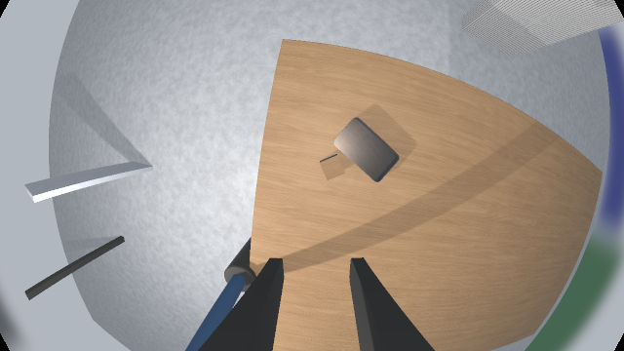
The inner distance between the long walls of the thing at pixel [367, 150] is 0.07 m.
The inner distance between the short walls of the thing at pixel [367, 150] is 0.12 m.
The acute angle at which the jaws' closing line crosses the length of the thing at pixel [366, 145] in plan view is 41°.
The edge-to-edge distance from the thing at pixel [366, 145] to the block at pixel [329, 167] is 0.01 m.
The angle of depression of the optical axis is 80°.
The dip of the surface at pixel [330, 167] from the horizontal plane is 0°.
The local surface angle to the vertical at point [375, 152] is 90°.
